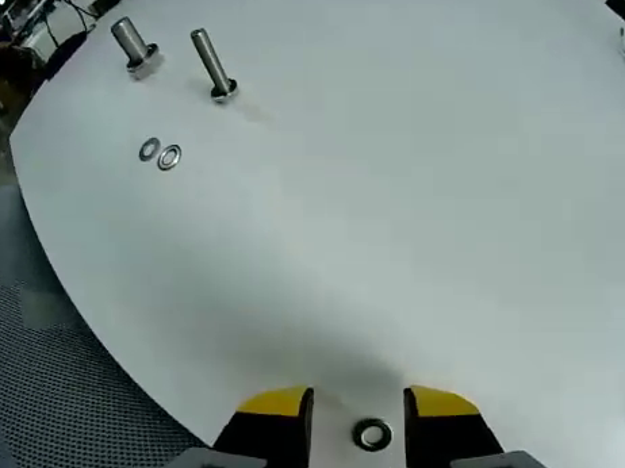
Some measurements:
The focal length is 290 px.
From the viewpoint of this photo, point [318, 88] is 18 cm away.
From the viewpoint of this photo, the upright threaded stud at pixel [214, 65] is 16 cm away.
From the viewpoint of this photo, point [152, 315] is 15 cm away.
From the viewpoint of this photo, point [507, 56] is 18 cm away.
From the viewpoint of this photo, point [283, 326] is 14 cm away.
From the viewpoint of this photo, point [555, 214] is 13 cm away.
